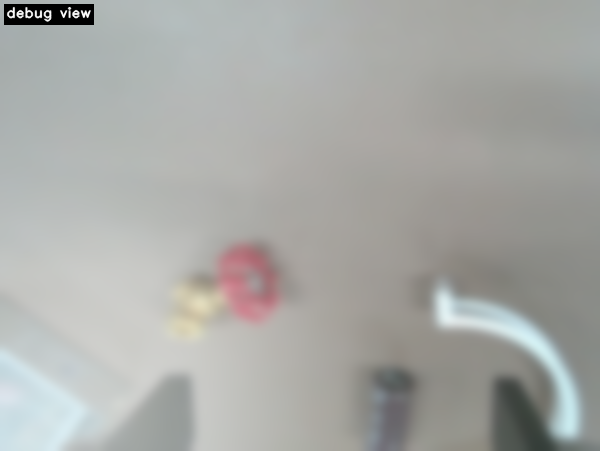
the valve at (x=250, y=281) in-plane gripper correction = left 6.9cm, then up 0.4cm
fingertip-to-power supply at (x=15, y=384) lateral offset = left 24.5cm
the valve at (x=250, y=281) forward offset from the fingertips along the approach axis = 15.9cm
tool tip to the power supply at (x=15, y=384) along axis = 18.7cm
